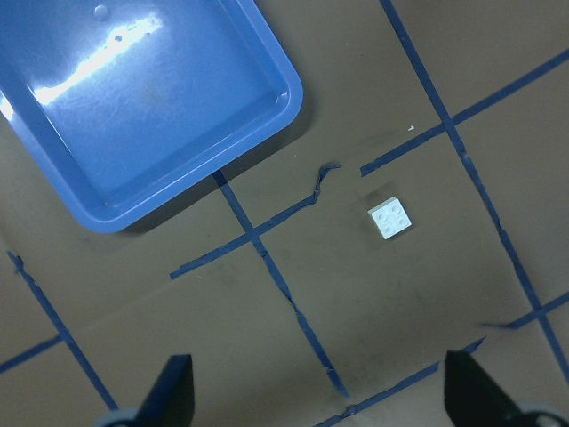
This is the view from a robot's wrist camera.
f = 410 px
1. Estimate depth: the point at [196, 348]. Round it.
The camera is 18 inches from the point at [196, 348].
2. Find the distance between the point at [263, 85] and the camera. Round it.
17 inches or so.
3. Measure the straight-line distance from the point at [263, 85] to the point at [211, 292]. Round it.
About 9 inches apart.
4. Quick one: depth of the point at [550, 260]? Round it.
Estimated at 18 inches.
